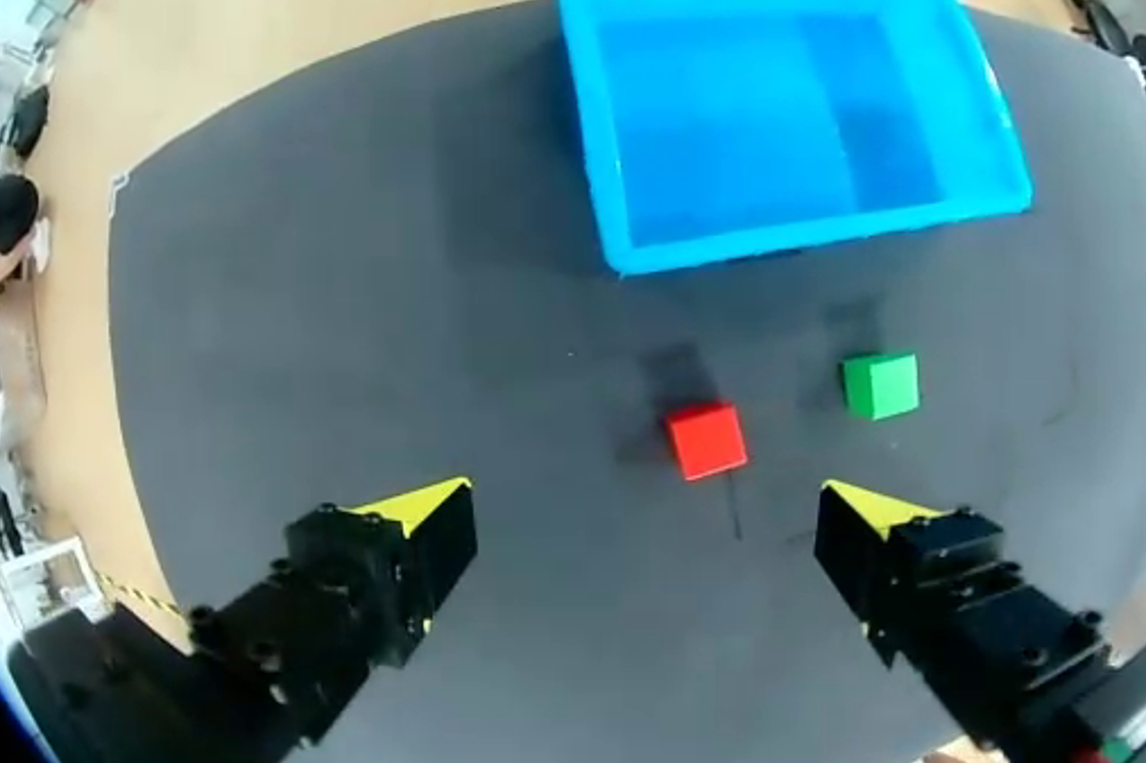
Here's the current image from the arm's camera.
1. Camera's view: is rightward or leftward the way to push the small red cube located at (705, 433) so it ends up touching the green cube located at (882, 383)?
Options: leftward | rightward
rightward
2. If the small red cube located at (705, 433) were pushed directly away from the green cube located at (882, 383), would it move to the right or left in the image?
Options: right | left
left
